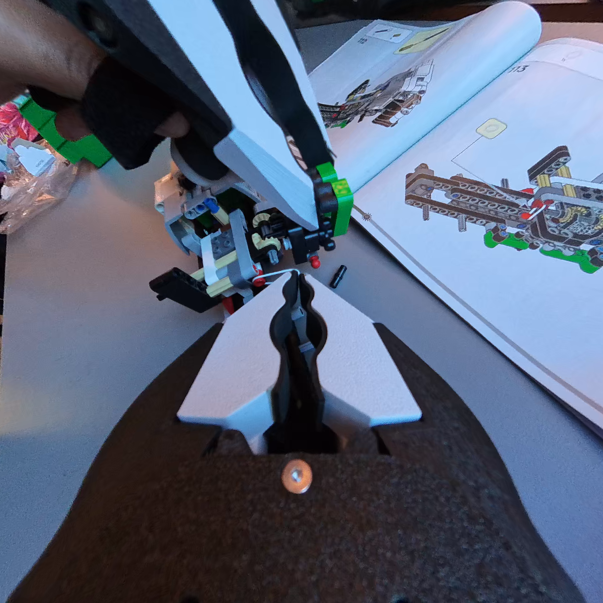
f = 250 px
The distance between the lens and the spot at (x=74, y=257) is 33 cm.
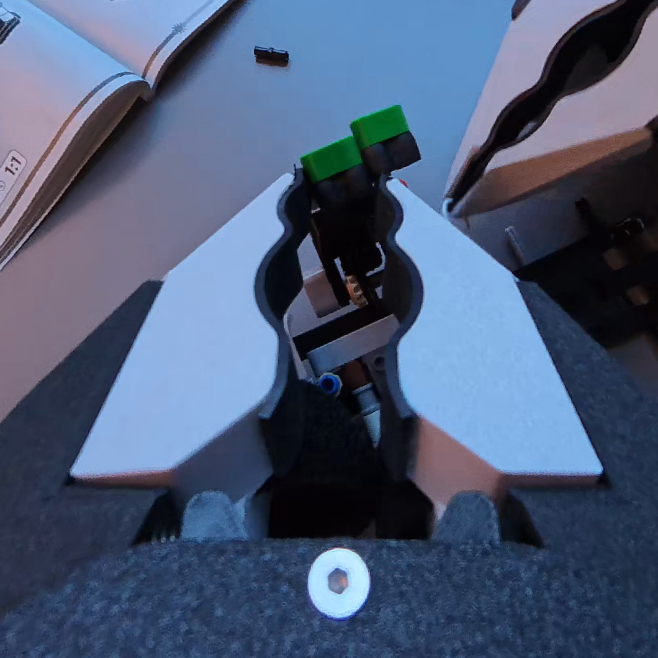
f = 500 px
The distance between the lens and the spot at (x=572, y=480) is 7 cm.
